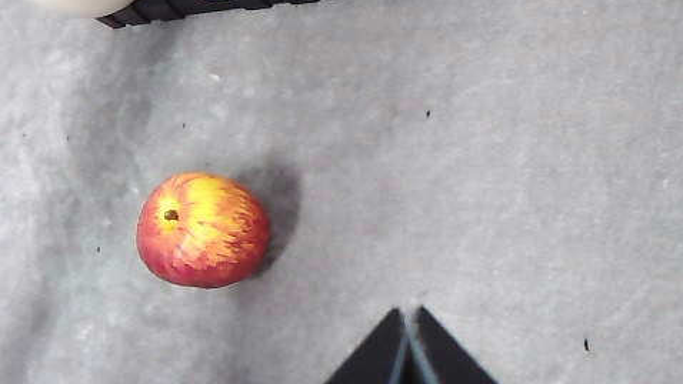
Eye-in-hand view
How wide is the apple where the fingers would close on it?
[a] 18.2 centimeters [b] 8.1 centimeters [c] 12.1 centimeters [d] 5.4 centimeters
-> b
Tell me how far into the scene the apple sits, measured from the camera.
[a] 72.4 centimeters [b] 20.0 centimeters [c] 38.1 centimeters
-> c
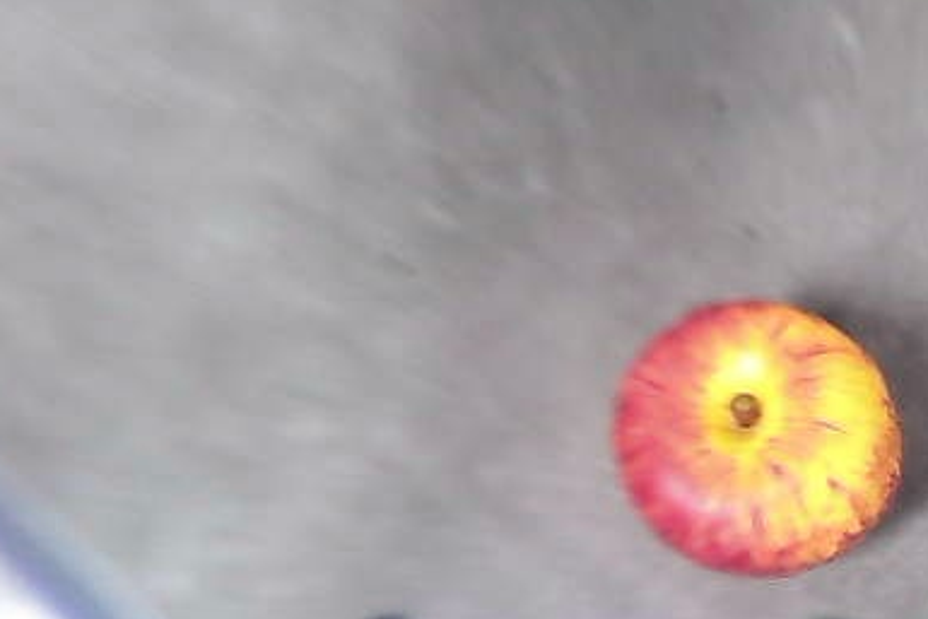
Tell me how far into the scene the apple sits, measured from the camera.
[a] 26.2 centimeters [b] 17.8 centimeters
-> a
